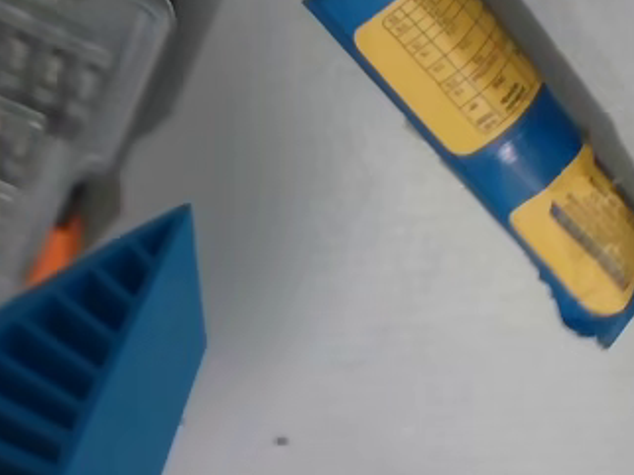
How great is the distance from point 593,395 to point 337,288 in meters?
0.095

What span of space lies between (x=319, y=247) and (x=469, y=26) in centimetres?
9.6

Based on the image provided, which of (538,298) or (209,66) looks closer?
(209,66)

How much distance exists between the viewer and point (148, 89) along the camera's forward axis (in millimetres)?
364

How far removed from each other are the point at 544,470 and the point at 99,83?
200mm

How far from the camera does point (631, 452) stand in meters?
0.407

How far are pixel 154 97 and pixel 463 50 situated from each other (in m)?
0.099

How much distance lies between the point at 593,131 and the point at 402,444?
0.129m

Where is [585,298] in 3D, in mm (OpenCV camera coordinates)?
(81, 19, 353)

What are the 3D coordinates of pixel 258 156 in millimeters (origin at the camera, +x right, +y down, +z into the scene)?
(-18, -25, 371)

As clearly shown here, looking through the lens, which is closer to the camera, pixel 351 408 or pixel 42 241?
pixel 42 241

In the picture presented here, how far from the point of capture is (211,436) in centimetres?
41.6

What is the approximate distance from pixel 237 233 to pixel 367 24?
0.091m

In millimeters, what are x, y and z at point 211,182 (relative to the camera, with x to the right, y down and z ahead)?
(-33, -17, 376)

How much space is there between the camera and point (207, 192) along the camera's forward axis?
0.377 metres

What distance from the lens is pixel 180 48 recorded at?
0.358 meters

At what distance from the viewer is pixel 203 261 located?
1.272 feet

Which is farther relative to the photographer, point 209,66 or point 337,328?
point 337,328

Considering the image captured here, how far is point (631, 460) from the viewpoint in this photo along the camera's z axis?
40.8 cm

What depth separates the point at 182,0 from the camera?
0.351 metres

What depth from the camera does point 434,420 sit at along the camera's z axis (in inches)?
16.01

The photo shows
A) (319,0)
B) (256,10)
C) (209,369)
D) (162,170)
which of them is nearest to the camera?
(319,0)

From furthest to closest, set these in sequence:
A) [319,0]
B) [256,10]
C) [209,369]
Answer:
1. [209,369]
2. [256,10]
3. [319,0]
